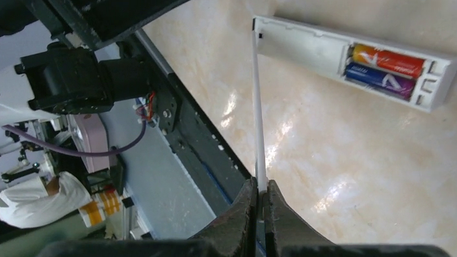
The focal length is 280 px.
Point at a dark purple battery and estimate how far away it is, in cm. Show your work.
Location: (379, 79)
Edges: (345, 69), (412, 91)
Apparent size = sqrt((412 - 345)^2 + (91 - 69)^2) = 71 px
Actual size: about 4.4 cm
Depth = focal length * actual size / apparent size = 280 * 4.4 / 71 = 17.4 cm
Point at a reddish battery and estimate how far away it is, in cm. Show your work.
Location: (398, 63)
Edges: (352, 52), (422, 69)
Apparent size = sqrt((422 - 352)^2 + (69 - 52)^2) = 72 px
Actual size: about 4.3 cm
Depth = focal length * actual size / apparent size = 280 * 4.3 / 72 = 16.7 cm
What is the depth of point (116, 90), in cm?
40.9
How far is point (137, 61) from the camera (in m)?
0.432
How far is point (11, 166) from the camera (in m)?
2.741
